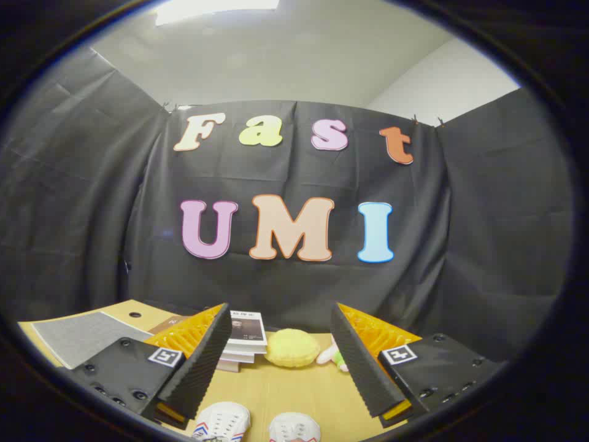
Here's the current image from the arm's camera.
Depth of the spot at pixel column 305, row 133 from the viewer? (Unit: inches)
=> 39.7 inches
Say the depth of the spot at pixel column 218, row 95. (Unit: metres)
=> 1.863 metres
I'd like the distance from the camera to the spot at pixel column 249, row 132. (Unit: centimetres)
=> 102.6 centimetres
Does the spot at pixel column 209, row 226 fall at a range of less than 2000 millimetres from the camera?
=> yes
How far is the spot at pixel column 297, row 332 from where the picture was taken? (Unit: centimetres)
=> 52.4 centimetres
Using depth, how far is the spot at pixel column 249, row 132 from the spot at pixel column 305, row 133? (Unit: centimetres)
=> 31.9 centimetres
